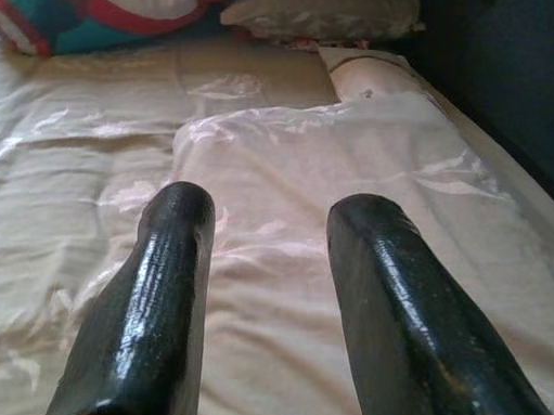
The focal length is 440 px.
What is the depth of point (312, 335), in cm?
32.7
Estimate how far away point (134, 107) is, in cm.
73.5
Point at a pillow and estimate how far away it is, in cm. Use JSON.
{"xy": [282, 9], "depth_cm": 82.0}
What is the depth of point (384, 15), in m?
0.868
